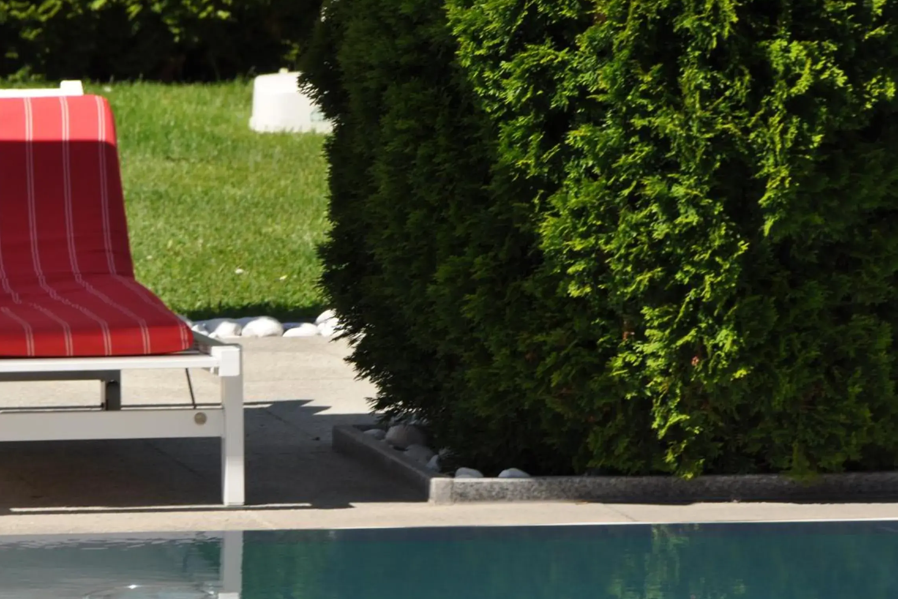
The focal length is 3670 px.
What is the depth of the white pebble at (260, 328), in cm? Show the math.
Endpoints: (241, 330), (284, 330)
Physical span ≈ 22.3 cm
Span in pixels = 284 − 241 = 43 px
Distance from the camera = focal length × physical span ÷ span in pixels = 3670 × 22.3 ÷ 43 = 1903.3 cm
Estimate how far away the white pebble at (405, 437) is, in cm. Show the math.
Endpoints: (384, 437), (425, 437)
Physical span ≈ 15.2 cm
Span in pixels = 425 − 384 = 41 px
Distance from the camera = focal length × physical span ÷ span in pixels = 3670 × 15.2 ÷ 41 = 1360.6 cm
